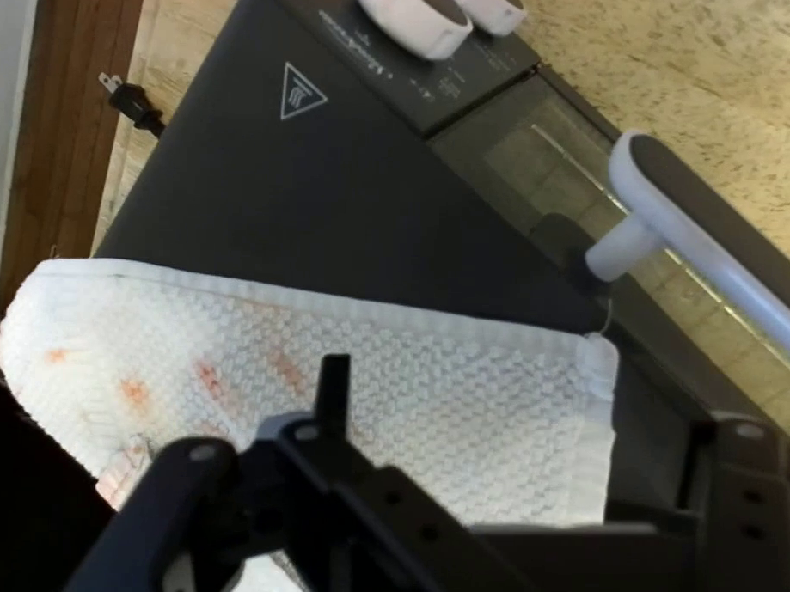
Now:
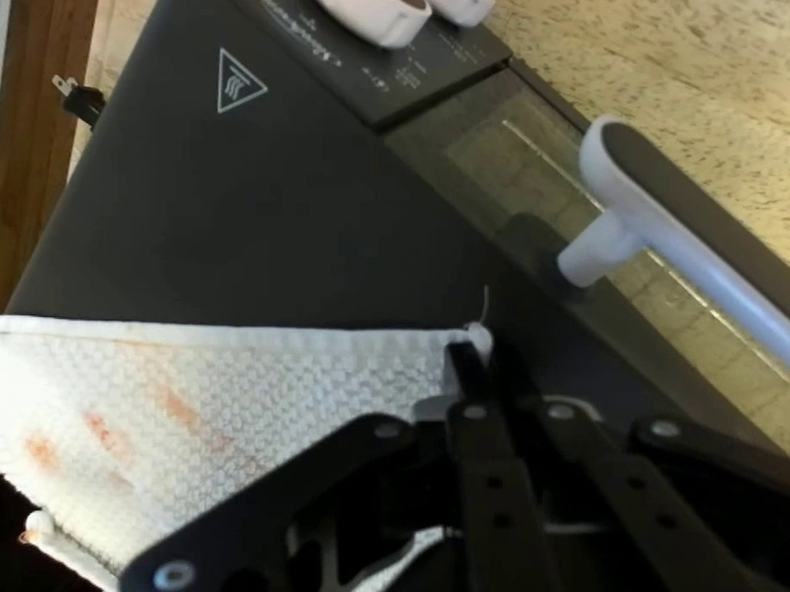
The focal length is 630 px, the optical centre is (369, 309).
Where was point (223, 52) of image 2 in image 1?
[288, 66]
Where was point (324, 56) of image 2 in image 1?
[378, 69]
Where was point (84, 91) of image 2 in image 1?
[128, 88]
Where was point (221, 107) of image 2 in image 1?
[284, 115]
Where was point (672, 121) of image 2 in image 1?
[692, 126]
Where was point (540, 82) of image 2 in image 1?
[566, 87]
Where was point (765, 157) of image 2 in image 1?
[781, 161]
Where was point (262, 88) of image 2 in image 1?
[322, 99]
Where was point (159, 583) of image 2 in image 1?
on the gripper
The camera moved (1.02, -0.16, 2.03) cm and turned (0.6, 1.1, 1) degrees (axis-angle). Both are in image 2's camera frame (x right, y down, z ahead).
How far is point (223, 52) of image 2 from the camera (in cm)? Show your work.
In image 1: (288, 66)
Lens distortion: small
Corrected for the turn = (288, 66) rotated by (-0.6, -1.1, -1) degrees = (272, 74)
Disparity in x = 272 - 223 = 49 px
Pixels from centre = 272 - 369 = -97 px
Depth = (focal length * move right - pixels from centre * move ahead) / disparity = (630 * 1.02 - (-97) * 2.03) / 49 = (642.6 - (-196.91)) / 49 = 839.51 / 49 = 17.1 cm
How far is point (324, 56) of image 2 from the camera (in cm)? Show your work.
In image 1: (378, 69)
Lens distortion: small
Corrected for the turn = (378, 69) rotated by (-0.6, -1.1, -1) degrees = (362, 77)
Disparity in x = 362 - 324 = 38 px
Pixels from centre = 362 - 369 = -7 px
Depth = (focal length * move right - pixels from centre * move ahead) / disparity = (630 * 1.02 - (-7) * 2.03) / 38 = (642.6 - (-14.21)) / 38 = 656.81 / 38 = 17.3 cm
